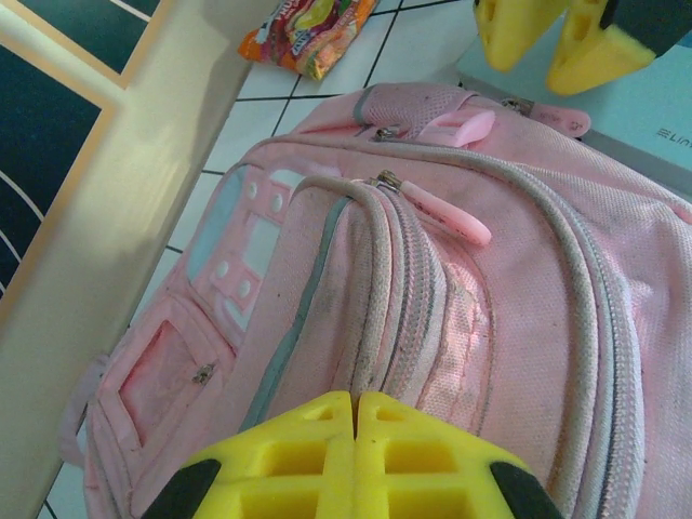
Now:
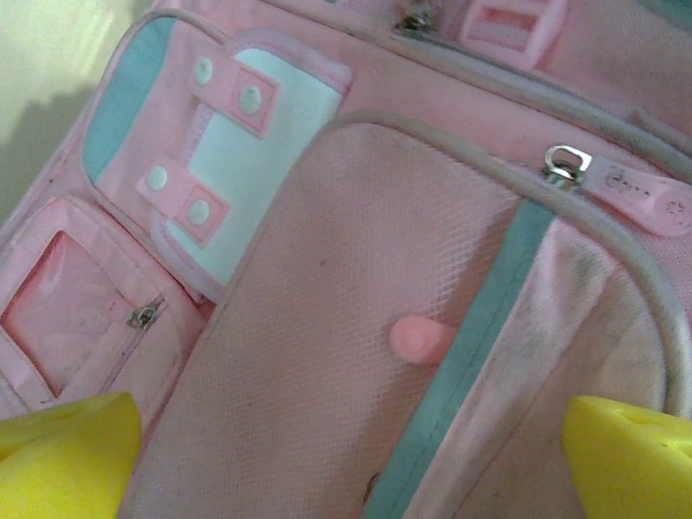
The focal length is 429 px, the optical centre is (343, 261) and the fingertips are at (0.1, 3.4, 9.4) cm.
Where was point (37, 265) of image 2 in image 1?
[148, 347]
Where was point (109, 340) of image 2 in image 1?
[181, 396]
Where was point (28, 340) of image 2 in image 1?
[134, 405]
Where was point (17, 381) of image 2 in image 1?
[121, 437]
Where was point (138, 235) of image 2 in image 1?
[208, 315]
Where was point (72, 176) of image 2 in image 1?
[179, 281]
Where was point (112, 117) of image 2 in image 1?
[209, 236]
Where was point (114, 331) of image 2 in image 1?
[185, 389]
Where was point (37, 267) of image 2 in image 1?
[148, 350]
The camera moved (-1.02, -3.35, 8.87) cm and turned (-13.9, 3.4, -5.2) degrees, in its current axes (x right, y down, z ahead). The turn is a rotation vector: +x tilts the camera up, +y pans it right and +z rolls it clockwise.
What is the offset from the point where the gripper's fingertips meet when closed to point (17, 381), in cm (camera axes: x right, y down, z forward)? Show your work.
Same point in image 1: (121, 437)
Lens distortion: small
Without the rotation = (121, 437) rotated by (13.9, -3.4, 5.2) degrees = (92, 307)
Disparity in x = 92 − 17 = 75 px
Pixels from centre = 92 − 343 = -251 px
Depth = (focal length × move right − pixels from centre × move ahead) / disparity = (429 × (-1.02) − (-251) × 8.87) / 75 = (-437.58 − (-2226.37)) / 75 = 1788.79 / 75 = 23.9 cm
Right of the camera ≈ -18.4 cm
Down from the camera ≈ 6.7 cm
From the fingertips = (right, down, depth) − fingertips = (-18.4, 6.7, 23.9) − (0.1, 3.4, 9.4) = (-18.5, 3.3, 14.5) cm
Is that point where the fingertips would close? no
